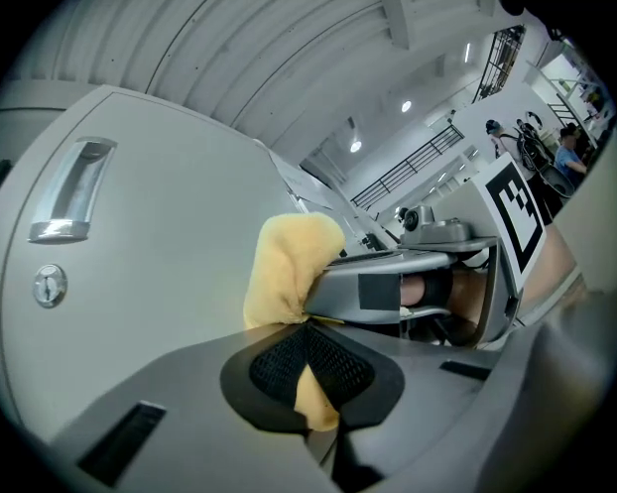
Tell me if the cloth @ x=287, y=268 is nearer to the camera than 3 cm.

No.

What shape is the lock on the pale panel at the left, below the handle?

Round, like a disc

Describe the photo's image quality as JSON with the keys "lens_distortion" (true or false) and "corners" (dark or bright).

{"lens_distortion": true, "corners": "dark"}

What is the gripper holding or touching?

The gripper is holding a soft, yellow, cloth-like item.

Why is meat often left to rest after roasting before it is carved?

Resting helps the meat keep more of its juices when it is cut.

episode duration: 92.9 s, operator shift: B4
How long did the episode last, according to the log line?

The episode lasted 92.9 s.

